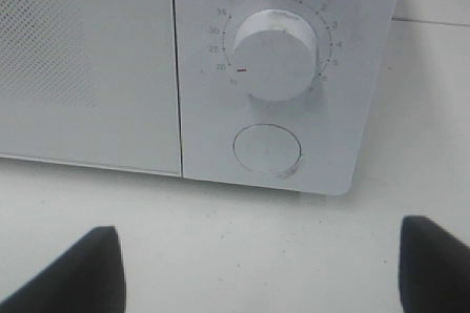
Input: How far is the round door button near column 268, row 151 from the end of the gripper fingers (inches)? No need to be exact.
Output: roughly 6 inches
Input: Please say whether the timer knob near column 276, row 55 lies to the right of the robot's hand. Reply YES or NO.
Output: YES
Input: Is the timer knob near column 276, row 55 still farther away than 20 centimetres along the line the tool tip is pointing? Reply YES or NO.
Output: NO
